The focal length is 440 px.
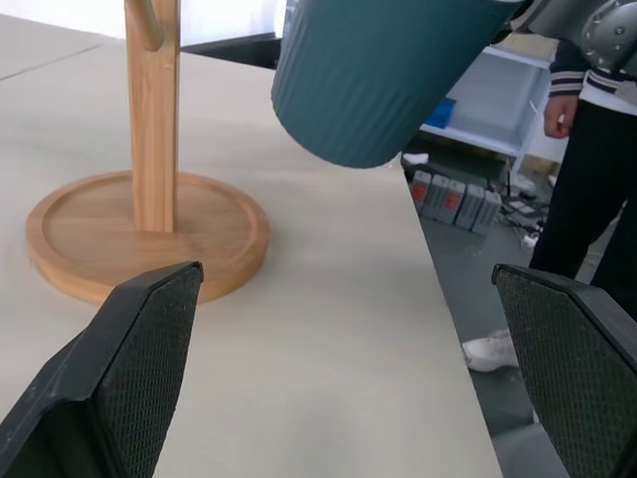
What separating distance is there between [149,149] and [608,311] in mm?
212

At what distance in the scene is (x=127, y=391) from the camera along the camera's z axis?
0.06 m

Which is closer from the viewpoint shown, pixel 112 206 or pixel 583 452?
pixel 583 452

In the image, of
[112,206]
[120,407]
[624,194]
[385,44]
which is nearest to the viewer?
[120,407]

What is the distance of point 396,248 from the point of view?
1.041 ft

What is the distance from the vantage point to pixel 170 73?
0.20 m

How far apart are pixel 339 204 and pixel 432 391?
0.599 ft

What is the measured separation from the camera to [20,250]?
0.24m

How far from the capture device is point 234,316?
0.749 feet

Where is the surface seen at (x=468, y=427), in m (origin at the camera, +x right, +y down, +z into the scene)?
(0.068, 0.086, 0.196)

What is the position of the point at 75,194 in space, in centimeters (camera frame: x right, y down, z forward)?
(-15.1, -2.7, 26.8)

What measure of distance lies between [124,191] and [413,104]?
0.19m

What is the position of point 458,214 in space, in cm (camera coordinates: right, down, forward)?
(56.8, -9.8, 177.2)

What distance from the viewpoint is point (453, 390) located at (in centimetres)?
21.4

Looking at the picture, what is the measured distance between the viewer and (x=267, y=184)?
359 millimetres

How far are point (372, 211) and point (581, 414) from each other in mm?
296

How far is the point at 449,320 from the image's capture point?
0.26 m

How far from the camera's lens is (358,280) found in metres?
0.27

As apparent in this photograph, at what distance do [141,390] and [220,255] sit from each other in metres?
0.18

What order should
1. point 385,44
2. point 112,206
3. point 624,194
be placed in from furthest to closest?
1. point 624,194
2. point 112,206
3. point 385,44

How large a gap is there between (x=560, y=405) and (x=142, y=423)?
70mm

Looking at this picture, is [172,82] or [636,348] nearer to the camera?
[636,348]

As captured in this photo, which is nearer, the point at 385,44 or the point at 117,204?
the point at 385,44
